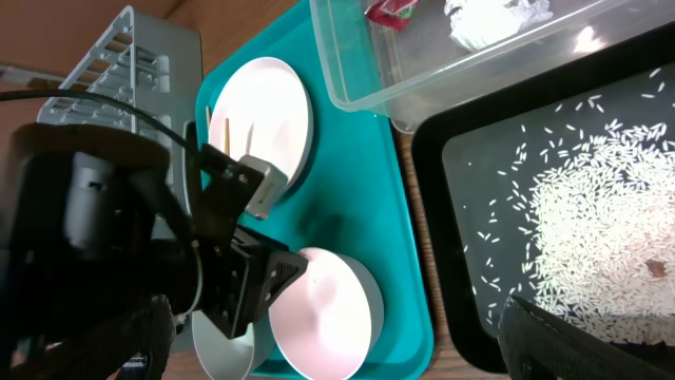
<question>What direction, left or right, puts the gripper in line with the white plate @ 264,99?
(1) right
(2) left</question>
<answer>2</answer>
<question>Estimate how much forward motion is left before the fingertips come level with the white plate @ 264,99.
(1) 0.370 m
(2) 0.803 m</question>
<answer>1</answer>
